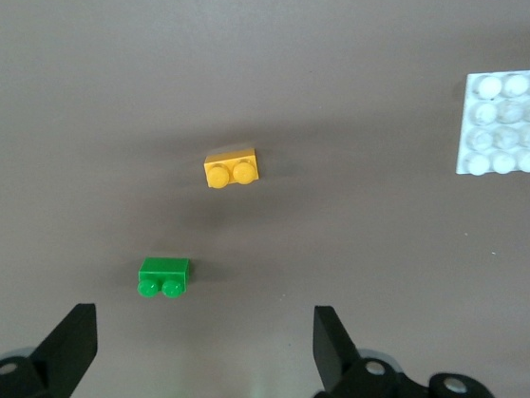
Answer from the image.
Input: is the robot's gripper to the right of the green brick at column 160, row 274?
Output: Yes
Input: To move the green brick at column 160, row 274 onto the spot where the yellow block at column 232, row 167 is, which way and how far in camera left/right, up/down and forward/back?
Output: 9.4 centimetres to the right, 14.1 centimetres up and 4.9 centimetres back
